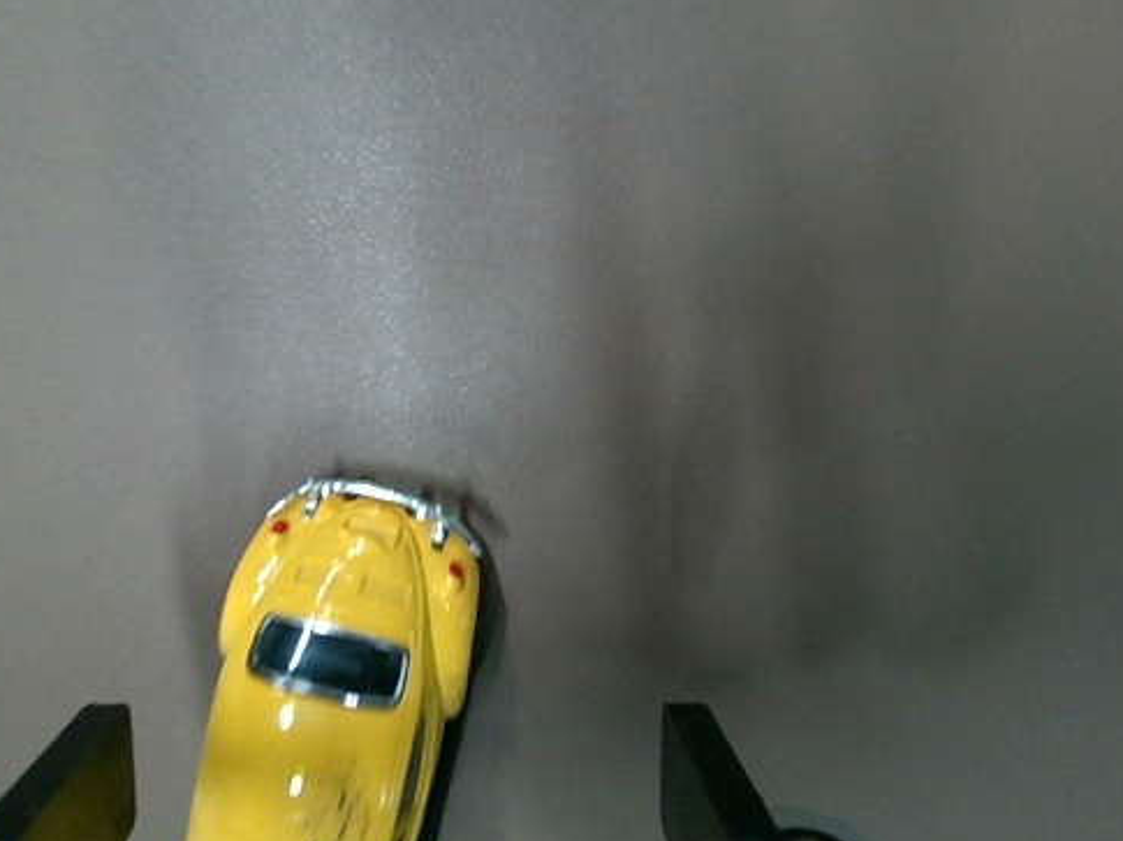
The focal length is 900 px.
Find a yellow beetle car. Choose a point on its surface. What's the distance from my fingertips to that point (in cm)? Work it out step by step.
Where the fingertips would meet: pixel (400, 720), depth ≈ 16.4 cm
Yellow beetle car: pixel (353, 591), depth ≈ 14.6 cm
Ahead = object depth - fingertip depth = 14.6 - 16.4 = -1.8 cm
Right of the fingertips ≈ -0.6 cm
Down from the fingertips ≈ -2.8 cm
Distance = √(ahead² + right² + down²) = √((-1.8)² + (-0.6)² + (-2.8)²) = 3.4 cm
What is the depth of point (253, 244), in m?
0.165
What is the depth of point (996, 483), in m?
0.156
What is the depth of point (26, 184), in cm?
16.9
